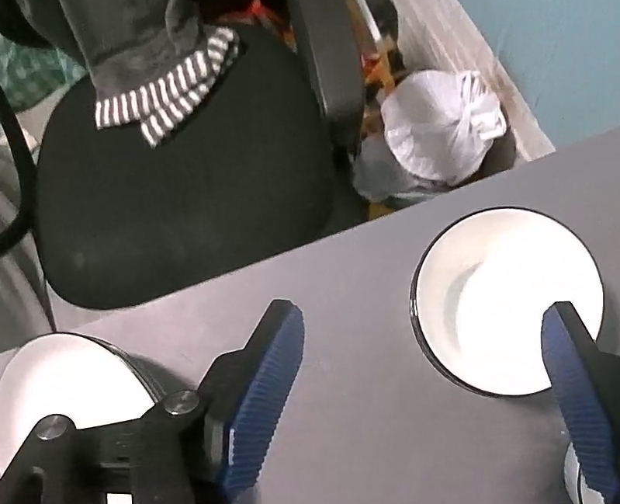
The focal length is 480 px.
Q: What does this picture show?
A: It shows a robot-style gripper over a grey table with dark-rimmed white dishes, next to a black chair.
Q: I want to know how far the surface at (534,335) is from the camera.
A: Roughly 297 mm.
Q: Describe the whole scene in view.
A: A grey tabletop holds white dishes with dark rims, one on the right and more at the lower left, with part of another object at the lower right edge. Two gripper fingers with ridged blue pads reach in from the bottom. Beyond the table are a black chair with a dark garment with striped trim on it, a knotted white bag and a bluish wall.
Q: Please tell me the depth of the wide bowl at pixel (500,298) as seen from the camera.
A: Roughly 308 mm.
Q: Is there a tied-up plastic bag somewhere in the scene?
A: Yes, there is.
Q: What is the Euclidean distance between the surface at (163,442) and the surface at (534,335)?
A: Roughly 284 mm.
